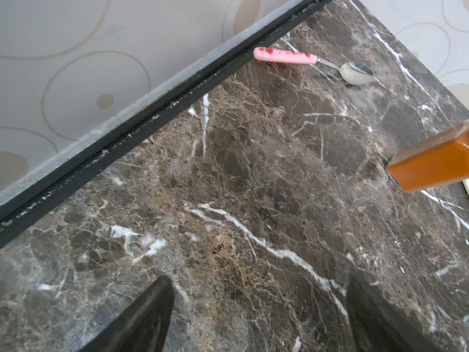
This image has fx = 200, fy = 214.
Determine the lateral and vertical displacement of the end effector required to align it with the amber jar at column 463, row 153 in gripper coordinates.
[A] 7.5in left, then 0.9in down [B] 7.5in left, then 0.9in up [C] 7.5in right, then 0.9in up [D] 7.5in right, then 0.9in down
[C] 7.5in right, then 0.9in up

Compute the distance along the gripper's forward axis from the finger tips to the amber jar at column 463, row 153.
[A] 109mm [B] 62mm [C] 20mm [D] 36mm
[A] 109mm

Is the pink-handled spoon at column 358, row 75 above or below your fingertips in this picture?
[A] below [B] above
[B] above

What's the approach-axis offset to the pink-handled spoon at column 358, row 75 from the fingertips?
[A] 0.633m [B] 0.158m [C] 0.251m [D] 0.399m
[C] 0.251m

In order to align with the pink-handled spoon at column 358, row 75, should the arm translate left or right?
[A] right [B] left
[A] right

